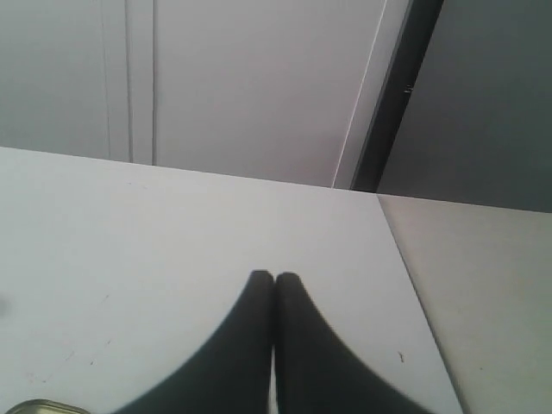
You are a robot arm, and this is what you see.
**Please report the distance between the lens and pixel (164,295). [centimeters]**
It's roughly 53.1 cm from the lens.

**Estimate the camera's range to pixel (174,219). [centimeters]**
Somewhere near 65.6 cm.

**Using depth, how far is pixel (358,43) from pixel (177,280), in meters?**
That's roughly 0.580 m.

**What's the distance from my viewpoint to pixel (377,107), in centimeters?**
Its depth is about 88.7 cm.

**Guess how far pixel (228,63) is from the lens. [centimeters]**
Roughly 86.9 cm from the viewpoint.

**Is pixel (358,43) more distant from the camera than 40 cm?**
yes

